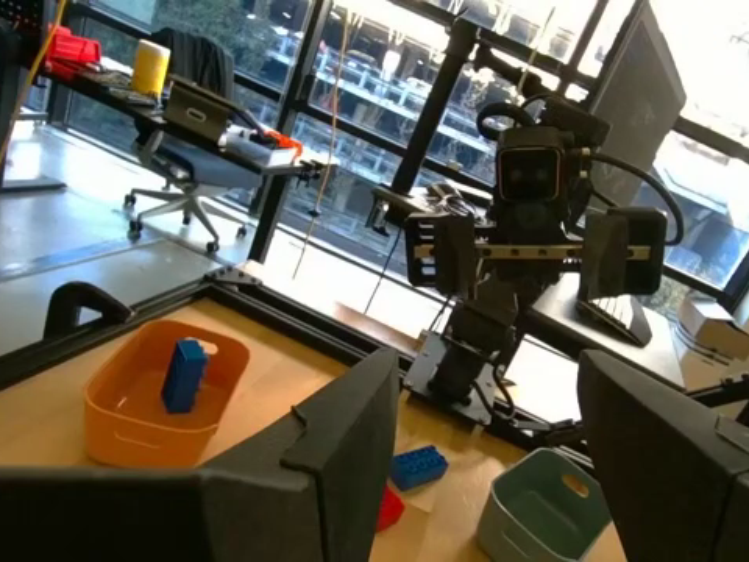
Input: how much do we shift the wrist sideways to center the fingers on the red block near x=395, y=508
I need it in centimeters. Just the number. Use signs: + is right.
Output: -5.6
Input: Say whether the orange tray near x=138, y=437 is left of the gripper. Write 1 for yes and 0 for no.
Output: 1
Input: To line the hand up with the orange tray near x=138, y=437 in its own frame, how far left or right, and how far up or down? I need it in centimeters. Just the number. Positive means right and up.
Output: -24.9, -18.9
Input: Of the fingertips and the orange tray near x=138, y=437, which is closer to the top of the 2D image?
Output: the fingertips
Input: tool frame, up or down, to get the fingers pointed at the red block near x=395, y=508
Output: down
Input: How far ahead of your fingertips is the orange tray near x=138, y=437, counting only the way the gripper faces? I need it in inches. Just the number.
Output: 9.0
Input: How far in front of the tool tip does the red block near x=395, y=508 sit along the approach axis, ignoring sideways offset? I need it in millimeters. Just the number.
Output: 276
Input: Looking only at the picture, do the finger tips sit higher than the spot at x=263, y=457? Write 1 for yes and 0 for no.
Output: 1
